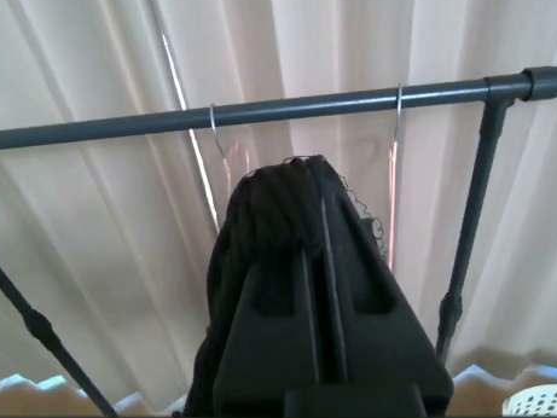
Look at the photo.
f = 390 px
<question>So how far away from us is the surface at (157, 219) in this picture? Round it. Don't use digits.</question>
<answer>Thirty-six inches.</answer>
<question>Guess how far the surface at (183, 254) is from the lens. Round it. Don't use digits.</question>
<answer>Thirty-nine inches.</answer>
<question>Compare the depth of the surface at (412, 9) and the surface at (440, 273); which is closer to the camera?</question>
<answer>The surface at (412, 9).</answer>
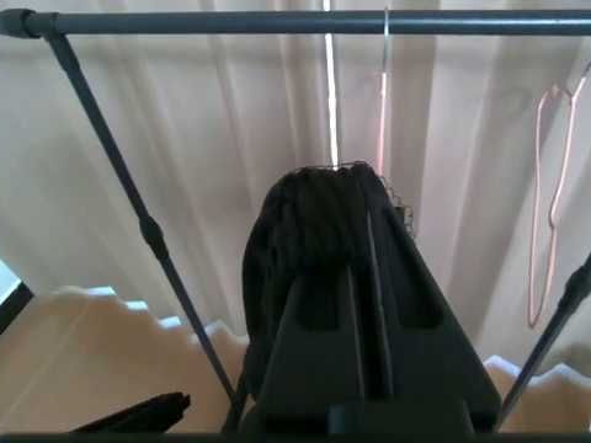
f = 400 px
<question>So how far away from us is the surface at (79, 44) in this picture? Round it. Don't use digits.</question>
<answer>Thirty-three inches.</answer>
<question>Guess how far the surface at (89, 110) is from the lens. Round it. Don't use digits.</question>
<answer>Twenty-four inches.</answer>
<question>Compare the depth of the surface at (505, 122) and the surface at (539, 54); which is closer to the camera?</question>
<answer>The surface at (539, 54).</answer>
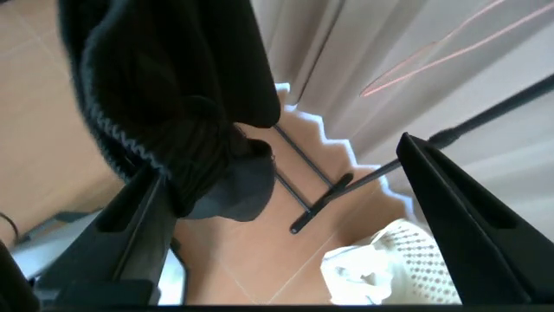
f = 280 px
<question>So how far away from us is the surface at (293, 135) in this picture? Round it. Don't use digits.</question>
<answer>Fifty-six inches.</answer>
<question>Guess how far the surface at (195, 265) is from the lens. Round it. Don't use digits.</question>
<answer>Forty-seven inches.</answer>
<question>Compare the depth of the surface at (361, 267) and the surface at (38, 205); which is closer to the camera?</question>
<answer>The surface at (361, 267).</answer>
